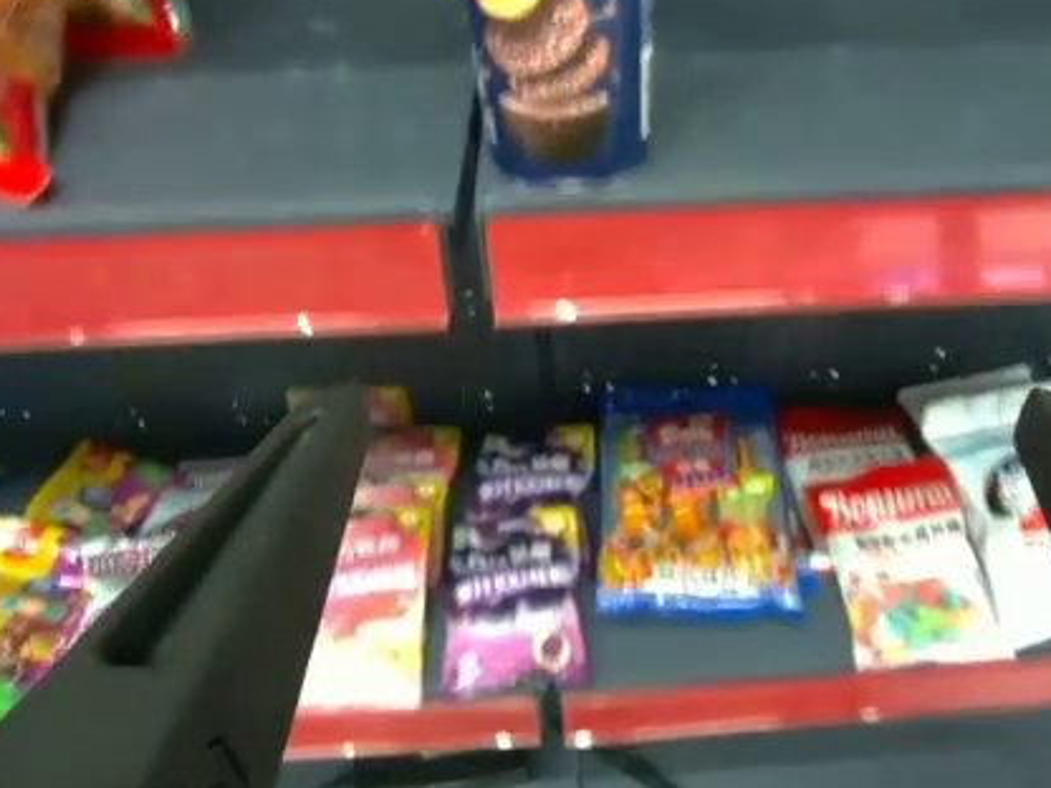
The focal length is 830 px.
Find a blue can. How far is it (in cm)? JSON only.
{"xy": [562, 31], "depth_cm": 28.3}
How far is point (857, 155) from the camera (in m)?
0.340
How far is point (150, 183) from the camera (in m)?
0.341
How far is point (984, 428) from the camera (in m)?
0.725
